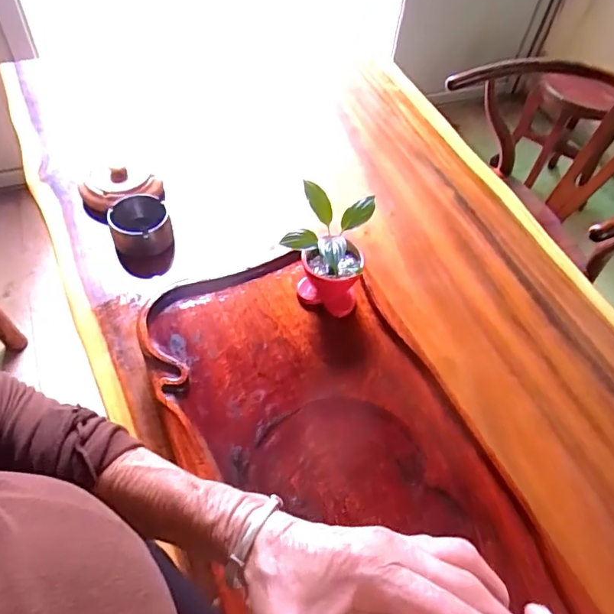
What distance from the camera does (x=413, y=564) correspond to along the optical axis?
0.27 metres

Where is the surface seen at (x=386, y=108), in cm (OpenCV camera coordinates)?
(19.1, -47.5, 121.9)

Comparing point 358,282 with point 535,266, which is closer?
point 358,282

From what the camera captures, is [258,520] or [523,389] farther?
[523,389]

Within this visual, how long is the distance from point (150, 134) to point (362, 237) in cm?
74.5

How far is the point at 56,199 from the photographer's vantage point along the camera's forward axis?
2.606 feet

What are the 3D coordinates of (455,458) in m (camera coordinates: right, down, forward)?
(0.156, 0.159, 0.541)

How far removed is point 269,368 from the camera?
59.0 centimetres

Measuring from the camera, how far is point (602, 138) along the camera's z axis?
1506 millimetres

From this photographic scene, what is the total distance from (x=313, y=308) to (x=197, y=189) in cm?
88.8

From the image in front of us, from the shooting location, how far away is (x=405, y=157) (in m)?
1.07

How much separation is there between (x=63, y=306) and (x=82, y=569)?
1498 millimetres

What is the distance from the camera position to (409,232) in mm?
848

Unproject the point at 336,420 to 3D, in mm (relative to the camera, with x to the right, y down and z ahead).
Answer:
(32, 123, 557)

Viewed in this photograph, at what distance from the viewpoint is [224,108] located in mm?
1125

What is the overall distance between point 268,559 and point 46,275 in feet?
4.87

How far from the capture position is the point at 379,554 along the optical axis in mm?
265

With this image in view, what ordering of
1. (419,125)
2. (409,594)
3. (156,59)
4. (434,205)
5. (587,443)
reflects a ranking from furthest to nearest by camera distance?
(419,125) > (156,59) > (434,205) > (587,443) > (409,594)

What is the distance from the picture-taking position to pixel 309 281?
0.66 meters

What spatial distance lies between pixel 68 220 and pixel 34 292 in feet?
2.98

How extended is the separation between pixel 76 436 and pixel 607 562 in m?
0.57

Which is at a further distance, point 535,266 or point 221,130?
point 221,130

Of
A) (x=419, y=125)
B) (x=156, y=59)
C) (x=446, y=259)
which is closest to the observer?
(x=446, y=259)
